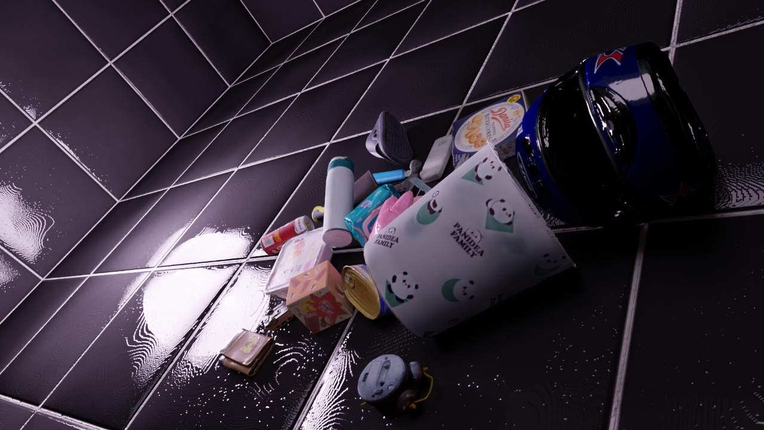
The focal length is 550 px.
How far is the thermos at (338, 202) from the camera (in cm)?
124.3
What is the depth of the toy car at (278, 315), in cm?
114.7
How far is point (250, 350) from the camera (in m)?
1.108
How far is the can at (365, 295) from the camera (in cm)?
100.0
